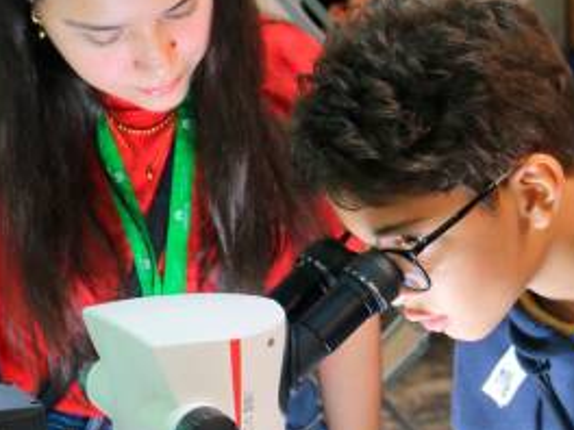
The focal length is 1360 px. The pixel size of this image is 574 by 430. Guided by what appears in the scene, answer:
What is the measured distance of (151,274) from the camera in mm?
1313

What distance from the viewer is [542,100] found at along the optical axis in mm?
1141

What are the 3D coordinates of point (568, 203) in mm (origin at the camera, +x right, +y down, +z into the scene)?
(250, -10, 1196)

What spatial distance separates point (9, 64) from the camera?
1340 mm

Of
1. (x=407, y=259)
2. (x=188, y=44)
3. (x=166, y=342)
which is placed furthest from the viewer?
(x=188, y=44)

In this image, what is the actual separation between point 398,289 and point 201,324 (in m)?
0.18

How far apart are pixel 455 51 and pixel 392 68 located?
0.18 ft

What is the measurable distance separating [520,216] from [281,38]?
434 millimetres

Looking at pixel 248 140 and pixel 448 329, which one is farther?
pixel 248 140

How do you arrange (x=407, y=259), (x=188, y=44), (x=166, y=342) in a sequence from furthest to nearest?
(x=188, y=44) → (x=407, y=259) → (x=166, y=342)

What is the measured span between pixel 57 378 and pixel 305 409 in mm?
243

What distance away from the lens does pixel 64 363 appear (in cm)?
130

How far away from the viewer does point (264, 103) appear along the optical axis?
139 centimetres

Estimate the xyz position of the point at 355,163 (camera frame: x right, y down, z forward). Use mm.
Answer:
(55, -41, 1087)

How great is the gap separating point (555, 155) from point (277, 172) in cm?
30

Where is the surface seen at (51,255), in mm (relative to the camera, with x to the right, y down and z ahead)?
(-220, 37, 1309)

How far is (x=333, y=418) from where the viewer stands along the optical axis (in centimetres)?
145

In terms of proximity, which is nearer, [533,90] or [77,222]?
[533,90]

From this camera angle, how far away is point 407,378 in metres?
4.25

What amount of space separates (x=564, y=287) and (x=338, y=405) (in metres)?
0.32

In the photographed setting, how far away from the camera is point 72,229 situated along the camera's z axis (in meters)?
1.33

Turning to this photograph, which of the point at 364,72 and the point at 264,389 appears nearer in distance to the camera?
the point at 264,389

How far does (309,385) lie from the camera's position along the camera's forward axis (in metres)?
1.34
